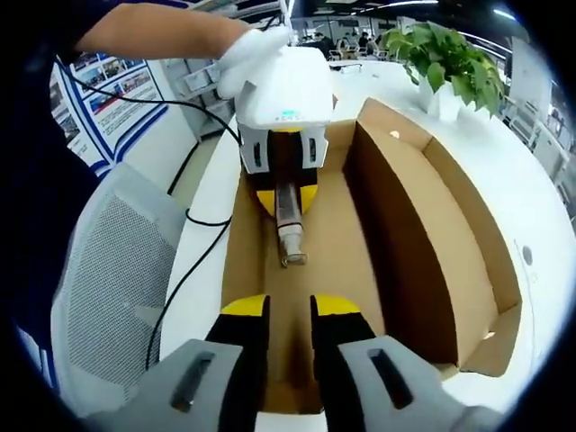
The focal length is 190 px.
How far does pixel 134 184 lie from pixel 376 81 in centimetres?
92.3

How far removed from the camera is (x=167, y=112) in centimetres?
155.6

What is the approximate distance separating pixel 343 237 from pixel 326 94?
16.3 centimetres

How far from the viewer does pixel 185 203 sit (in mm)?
1548

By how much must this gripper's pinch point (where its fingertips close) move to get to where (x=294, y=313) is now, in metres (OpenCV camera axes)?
(-0.005, 0.049, 0.049)

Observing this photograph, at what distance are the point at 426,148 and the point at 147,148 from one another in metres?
1.95

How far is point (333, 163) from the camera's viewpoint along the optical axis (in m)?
0.28

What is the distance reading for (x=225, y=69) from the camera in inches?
3.41

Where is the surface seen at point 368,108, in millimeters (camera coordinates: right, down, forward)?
(109, -142, 214)

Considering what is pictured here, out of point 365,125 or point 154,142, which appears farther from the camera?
point 154,142

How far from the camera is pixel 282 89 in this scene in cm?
9.7

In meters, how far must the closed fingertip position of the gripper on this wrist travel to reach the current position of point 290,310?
0.07

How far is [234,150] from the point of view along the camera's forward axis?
1.344 ft

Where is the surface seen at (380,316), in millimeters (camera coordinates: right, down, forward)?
(93, 105, 155)

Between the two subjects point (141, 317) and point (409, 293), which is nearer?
point (409, 293)

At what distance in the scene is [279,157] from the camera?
0.24 meters

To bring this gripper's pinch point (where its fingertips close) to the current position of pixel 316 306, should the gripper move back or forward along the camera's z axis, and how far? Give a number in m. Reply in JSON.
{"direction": "back", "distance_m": 0.033}

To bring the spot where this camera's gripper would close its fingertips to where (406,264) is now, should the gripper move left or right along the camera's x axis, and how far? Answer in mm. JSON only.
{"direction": "right", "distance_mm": 93}

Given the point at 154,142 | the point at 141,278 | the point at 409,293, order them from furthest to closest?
the point at 154,142
the point at 141,278
the point at 409,293

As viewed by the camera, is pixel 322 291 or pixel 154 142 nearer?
pixel 322 291

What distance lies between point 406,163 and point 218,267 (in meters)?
0.27

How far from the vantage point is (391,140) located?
0.22 meters

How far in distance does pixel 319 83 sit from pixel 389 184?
0.391ft

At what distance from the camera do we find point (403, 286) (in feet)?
0.47

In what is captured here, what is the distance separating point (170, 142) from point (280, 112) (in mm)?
2138

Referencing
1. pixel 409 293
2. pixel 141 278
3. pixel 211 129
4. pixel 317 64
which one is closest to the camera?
pixel 317 64

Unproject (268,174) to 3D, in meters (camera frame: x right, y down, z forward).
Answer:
(-0.021, -0.041, 0.199)
